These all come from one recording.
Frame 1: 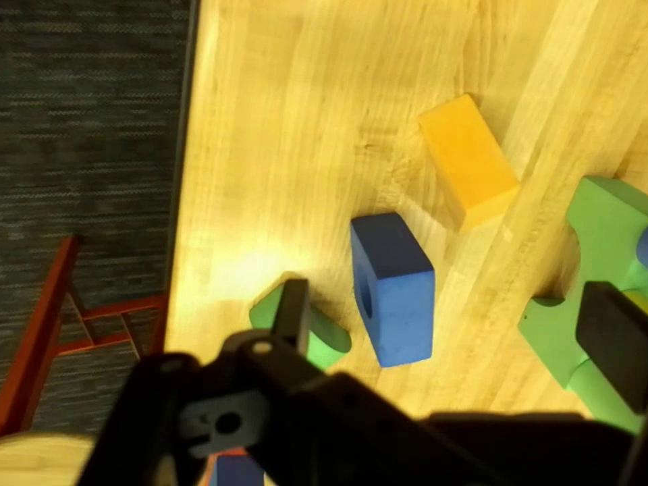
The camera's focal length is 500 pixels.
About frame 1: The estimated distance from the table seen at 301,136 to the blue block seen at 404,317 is 133 mm.
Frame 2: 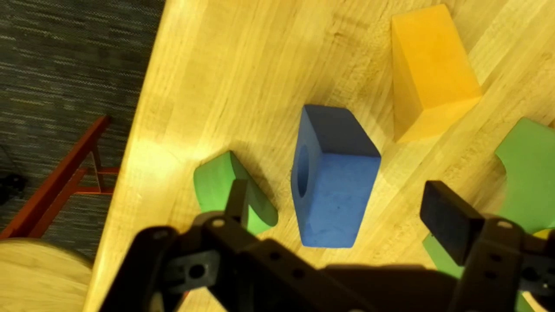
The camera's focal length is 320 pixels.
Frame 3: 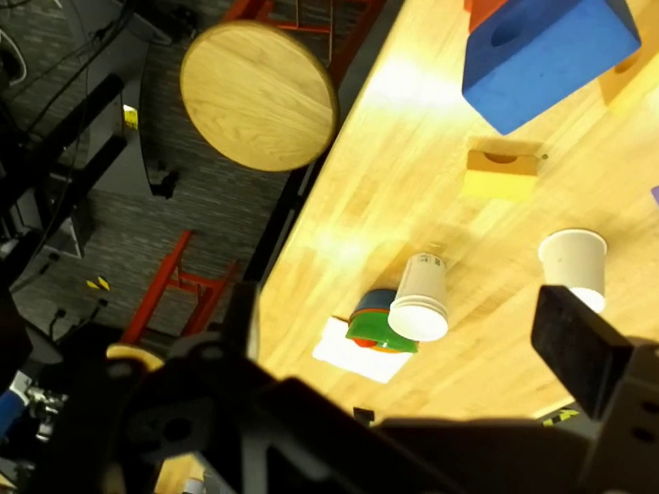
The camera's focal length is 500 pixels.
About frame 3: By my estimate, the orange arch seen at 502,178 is 596 mm from the camera.
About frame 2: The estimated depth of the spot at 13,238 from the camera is 711 mm.
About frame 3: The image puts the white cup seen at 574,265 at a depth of 638 mm.
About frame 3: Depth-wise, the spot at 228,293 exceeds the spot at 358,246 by 1646 mm.
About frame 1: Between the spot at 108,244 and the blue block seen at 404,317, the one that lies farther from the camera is the spot at 108,244.
